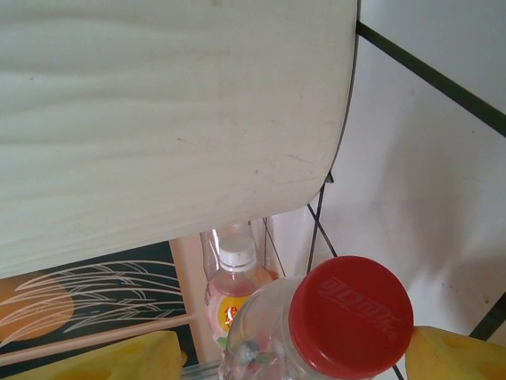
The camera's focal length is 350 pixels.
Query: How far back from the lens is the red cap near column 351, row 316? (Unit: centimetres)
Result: 8.3
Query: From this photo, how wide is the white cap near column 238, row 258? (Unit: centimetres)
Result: 2.8
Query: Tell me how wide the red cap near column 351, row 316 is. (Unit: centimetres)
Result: 3.1
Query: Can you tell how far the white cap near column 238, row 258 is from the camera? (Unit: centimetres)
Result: 28.0
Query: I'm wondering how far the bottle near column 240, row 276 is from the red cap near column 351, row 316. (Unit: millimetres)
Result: 214
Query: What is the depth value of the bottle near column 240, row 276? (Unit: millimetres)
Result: 290
